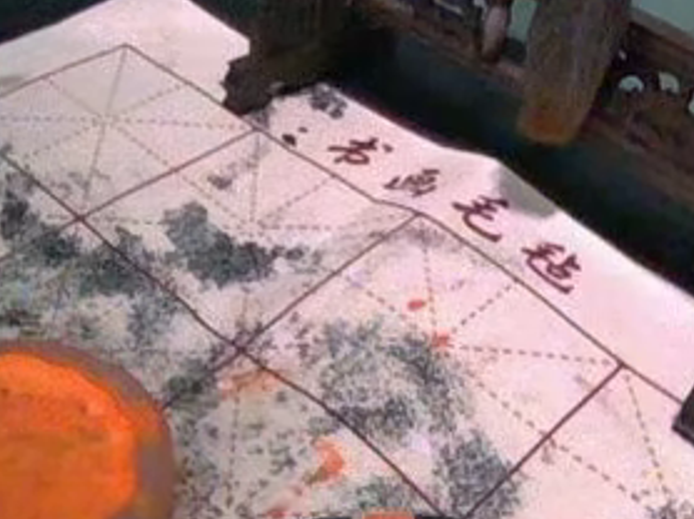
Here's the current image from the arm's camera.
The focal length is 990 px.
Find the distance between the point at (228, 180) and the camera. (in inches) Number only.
16.7
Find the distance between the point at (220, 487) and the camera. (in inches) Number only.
12.1
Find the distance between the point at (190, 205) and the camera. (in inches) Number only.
16.2
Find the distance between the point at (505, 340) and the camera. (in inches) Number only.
14.1
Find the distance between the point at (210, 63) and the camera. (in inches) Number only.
19.4
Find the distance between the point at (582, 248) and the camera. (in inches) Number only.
15.7
